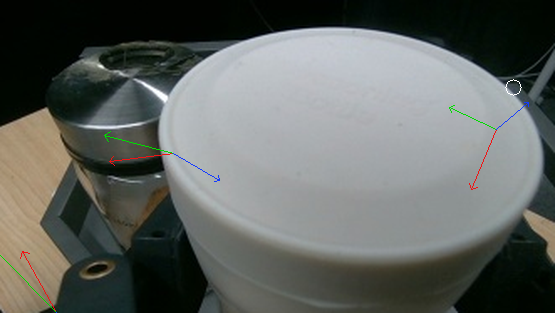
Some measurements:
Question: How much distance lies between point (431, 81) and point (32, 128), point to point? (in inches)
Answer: Approximately 16.8in.

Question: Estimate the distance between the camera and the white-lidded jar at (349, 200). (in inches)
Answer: 1.9in or so.

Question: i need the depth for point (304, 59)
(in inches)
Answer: It's about 2.7in away.

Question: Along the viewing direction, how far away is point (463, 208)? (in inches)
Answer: Somewhere near 1.8in.

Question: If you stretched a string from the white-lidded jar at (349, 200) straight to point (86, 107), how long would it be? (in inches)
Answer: Approximately 3.0in.

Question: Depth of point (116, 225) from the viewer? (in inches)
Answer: Point (116, 225) sits about 4.9in away.

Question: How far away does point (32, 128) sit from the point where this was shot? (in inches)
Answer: Maybe 15.2in.

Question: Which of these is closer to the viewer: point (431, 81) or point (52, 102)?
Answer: Looks like point (431, 81).

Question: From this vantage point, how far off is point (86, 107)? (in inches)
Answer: That's 3.7in.

